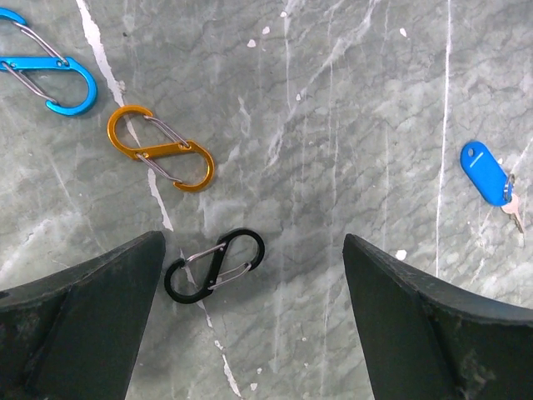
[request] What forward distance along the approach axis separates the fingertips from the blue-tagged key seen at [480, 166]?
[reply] ~2.8in
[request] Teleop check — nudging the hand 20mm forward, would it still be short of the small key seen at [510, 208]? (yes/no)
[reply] yes
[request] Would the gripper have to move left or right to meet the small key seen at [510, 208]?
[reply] right
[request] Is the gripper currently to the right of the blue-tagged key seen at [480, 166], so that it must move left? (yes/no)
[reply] no
